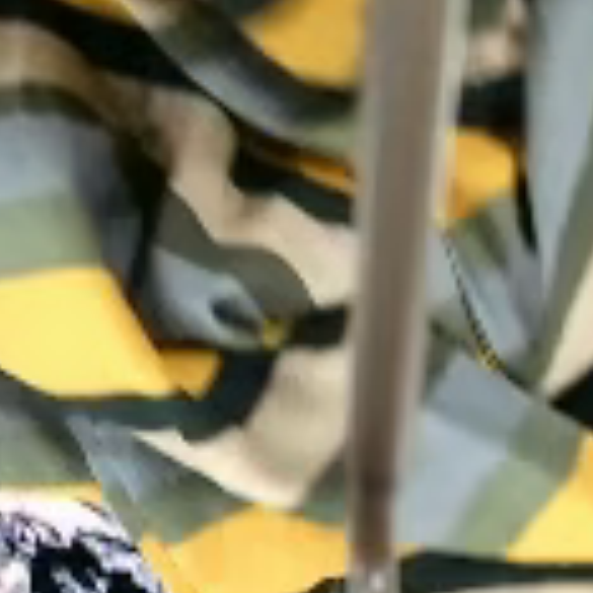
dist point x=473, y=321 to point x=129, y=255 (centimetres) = 8.4
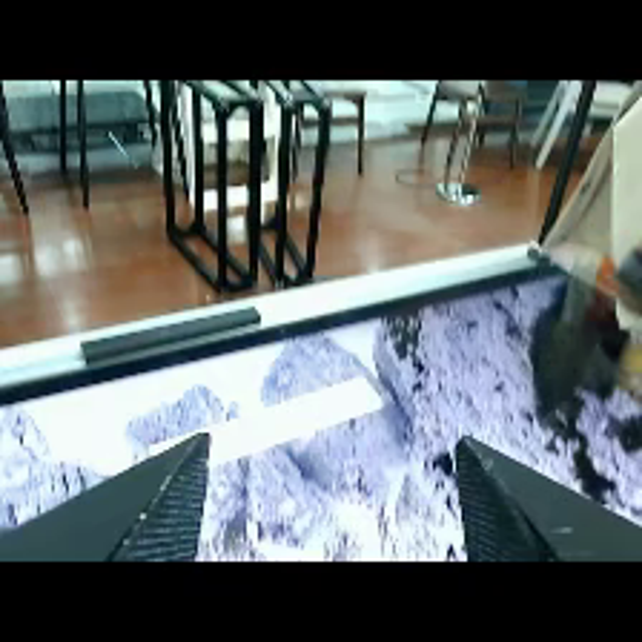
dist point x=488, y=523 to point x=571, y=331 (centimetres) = 90.4
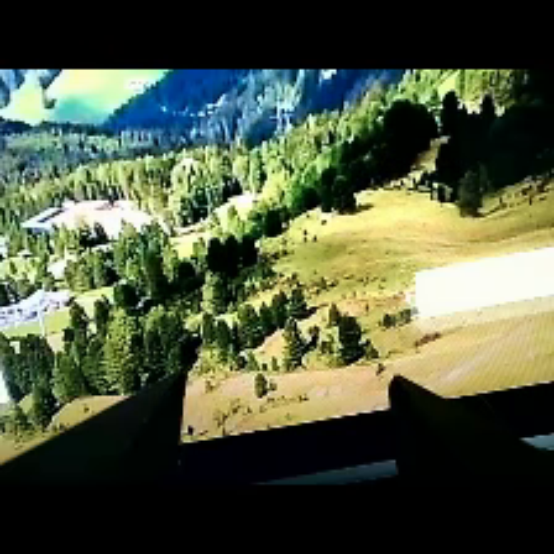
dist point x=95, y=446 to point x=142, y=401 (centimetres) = 2.4
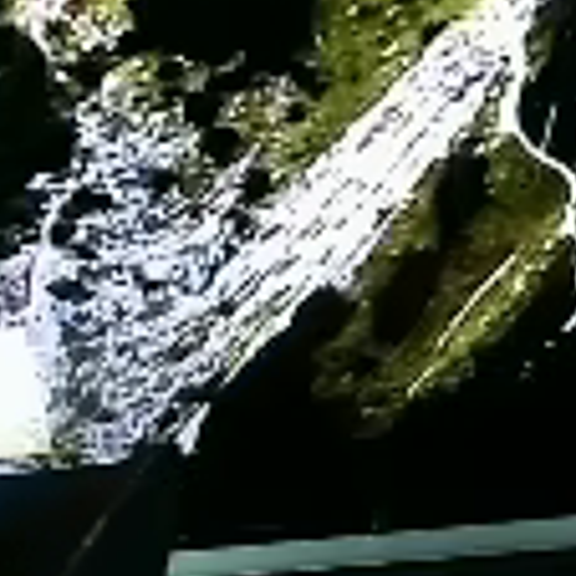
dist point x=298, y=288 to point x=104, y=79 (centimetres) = 8.3
